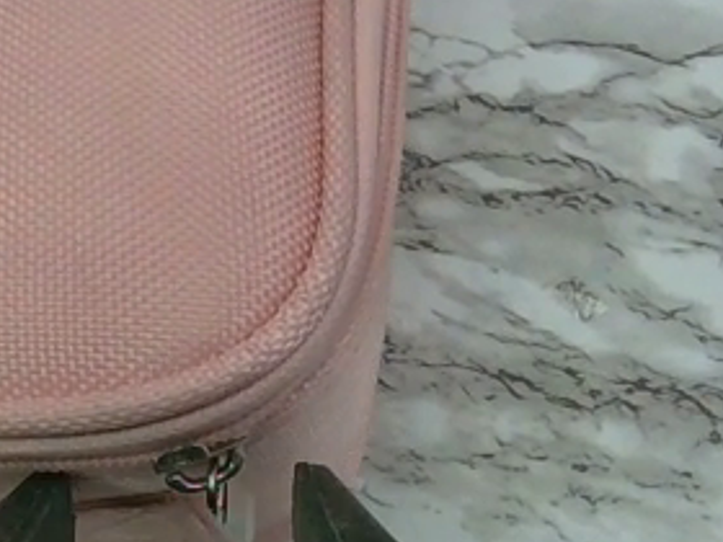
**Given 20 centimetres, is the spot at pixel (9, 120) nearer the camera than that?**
Yes.

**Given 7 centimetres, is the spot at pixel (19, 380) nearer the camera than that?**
No.

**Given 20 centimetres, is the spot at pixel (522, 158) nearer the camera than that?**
No.

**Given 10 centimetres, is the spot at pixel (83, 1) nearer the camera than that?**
No.

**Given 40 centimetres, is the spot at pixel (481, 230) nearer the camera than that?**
Yes.

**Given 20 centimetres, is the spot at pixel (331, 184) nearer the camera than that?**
Yes.

